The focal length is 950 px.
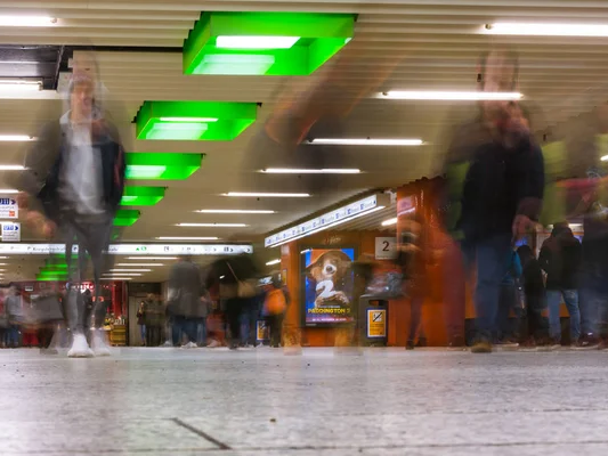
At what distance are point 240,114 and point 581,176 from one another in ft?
23.9

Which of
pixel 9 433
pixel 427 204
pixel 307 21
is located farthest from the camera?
pixel 427 204

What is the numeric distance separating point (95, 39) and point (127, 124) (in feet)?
13.6

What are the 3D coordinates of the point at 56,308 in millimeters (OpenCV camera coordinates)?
(-3063, 995, 11734)

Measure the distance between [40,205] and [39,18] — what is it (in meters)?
3.60

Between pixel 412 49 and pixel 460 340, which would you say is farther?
pixel 460 340

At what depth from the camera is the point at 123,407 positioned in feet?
7.00

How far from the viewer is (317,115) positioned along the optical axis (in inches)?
528

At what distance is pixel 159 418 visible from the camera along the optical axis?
73.1 inches

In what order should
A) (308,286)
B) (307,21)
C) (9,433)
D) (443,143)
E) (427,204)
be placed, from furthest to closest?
(308,286) > (427,204) > (443,143) > (307,21) > (9,433)

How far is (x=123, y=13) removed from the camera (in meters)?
8.92

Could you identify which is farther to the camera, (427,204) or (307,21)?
(427,204)

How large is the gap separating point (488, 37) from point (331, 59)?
67.4 inches

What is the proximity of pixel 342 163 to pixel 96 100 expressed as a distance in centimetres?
1127

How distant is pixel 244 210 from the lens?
77.1ft

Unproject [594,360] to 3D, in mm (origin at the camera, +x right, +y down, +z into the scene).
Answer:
(1672, 764, 5474)

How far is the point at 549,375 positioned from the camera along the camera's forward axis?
3.60 metres

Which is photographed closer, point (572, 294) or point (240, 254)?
point (572, 294)

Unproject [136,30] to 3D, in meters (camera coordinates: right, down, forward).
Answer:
(-1.68, -1.98, 9.48)

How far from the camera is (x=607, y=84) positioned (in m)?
12.0

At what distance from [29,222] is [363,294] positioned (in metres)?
5.74

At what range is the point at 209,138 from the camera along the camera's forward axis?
13.5 m

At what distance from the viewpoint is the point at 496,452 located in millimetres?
1364
